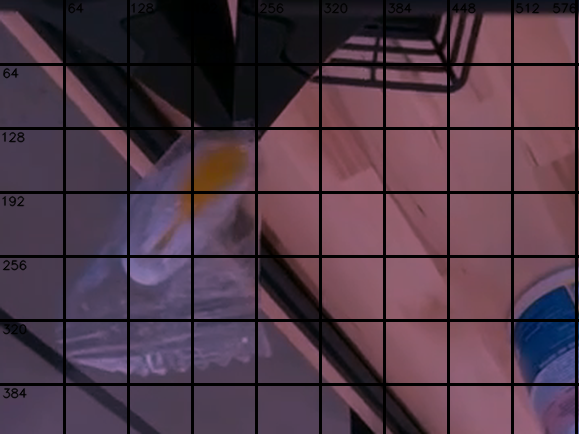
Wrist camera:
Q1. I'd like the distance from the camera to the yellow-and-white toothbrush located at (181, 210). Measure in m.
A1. Close to 0.106 m.

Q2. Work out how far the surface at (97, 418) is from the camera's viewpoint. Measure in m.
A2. About 2.075 m.

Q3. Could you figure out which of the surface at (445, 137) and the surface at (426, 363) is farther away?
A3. The surface at (426, 363).

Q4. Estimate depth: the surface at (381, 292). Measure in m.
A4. Close to 0.417 m.

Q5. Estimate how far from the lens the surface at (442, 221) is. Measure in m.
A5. Depth: 0.374 m.

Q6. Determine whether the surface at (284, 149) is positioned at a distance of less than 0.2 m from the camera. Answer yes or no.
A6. No

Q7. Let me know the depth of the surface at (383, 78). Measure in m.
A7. Somewhere near 0.314 m.

